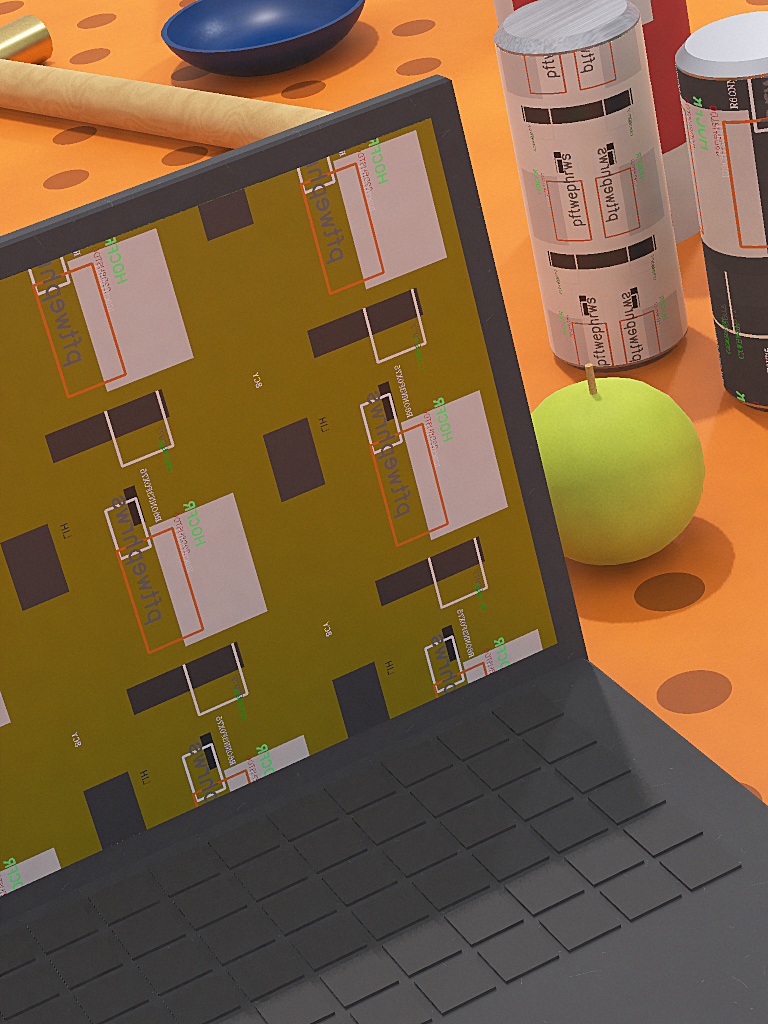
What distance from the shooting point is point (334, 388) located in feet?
2.438

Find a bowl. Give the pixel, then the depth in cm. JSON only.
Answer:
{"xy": [256, 27], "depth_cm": 139.9}

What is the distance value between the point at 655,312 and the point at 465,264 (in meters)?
0.242

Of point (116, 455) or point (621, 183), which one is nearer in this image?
point (116, 455)

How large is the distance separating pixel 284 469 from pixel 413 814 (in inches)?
4.14

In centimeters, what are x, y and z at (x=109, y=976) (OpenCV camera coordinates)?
(-7.5, 12.6, 71.6)

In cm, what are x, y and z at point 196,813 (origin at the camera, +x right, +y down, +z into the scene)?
(-5.4, 8.7, 76.4)

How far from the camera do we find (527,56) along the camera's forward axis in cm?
93.0

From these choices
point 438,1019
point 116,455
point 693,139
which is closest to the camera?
point 438,1019

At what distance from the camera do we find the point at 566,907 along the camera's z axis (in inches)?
27.63

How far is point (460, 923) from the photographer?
2.312 feet

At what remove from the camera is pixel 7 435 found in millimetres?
705

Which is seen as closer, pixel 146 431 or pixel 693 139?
pixel 146 431

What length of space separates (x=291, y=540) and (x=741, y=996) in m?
0.186

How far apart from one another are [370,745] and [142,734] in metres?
0.073

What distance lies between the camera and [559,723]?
0.776 metres

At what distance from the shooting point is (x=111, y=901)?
29.28 inches

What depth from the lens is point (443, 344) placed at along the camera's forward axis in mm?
754
